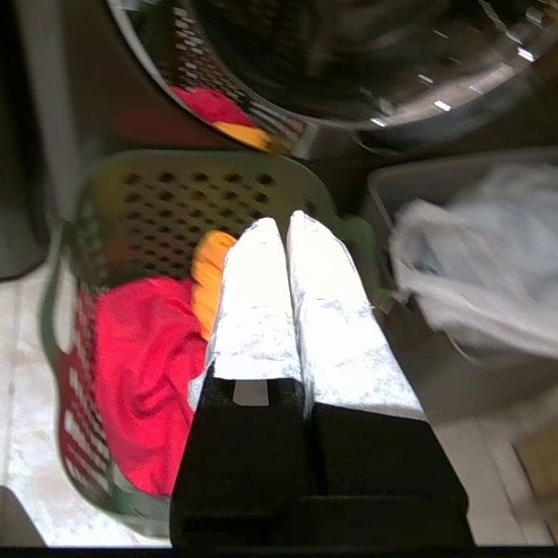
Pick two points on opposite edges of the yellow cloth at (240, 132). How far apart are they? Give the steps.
Actual size ≈ 6.7 cm
Opposite edges: (214, 123), (270, 143)
Size in pixels = √((270 - 214)² + (143 - 123)²) = 59 px
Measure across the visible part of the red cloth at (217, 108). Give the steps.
Actual size ≈ 9.4 cm
Opposite edges: (174, 91), (256, 124)
Size in pixels = √((256 - 174)² + (124 - 91)²) = 88 px
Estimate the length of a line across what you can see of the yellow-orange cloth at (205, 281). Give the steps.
Actual size ≈ 11.2 cm
Opposite edges: (197, 316), (219, 231)
Size in pixels = √((219 - 197)² + (316 - 231)²) = 88 px
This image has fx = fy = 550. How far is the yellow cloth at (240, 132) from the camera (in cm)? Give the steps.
Distance from the camera = focal length × actual size / size in pixels = 550 × 6.7 / 59 = 62.5 cm
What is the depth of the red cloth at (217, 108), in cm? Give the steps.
Distance from the camera = focal length × actual size / size in pixels = 550 × 9.4 / 88 = 58.8 cm
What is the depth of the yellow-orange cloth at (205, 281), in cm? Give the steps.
Distance from the camera = focal length × actual size / size in pixels = 550 × 11.2 / 88 = 70.0 cm
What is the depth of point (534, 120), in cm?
67.2
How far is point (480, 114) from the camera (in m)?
0.62
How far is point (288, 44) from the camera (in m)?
0.54
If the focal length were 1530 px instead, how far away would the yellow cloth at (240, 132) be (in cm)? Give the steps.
Distance from the camera = focal length × actual size / size in pixels = 1530 × 6.7 / 59 = 173.7 cm
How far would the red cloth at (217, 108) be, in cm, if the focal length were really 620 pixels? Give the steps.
Distance from the camera = focal length × actual size / size in pixels = 620 × 9.4 / 88 = 66.2 cm
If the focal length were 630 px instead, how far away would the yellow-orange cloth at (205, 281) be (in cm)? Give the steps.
Distance from the camera = focal length × actual size / size in pixels = 630 × 11.2 / 88 = 80.2 cm
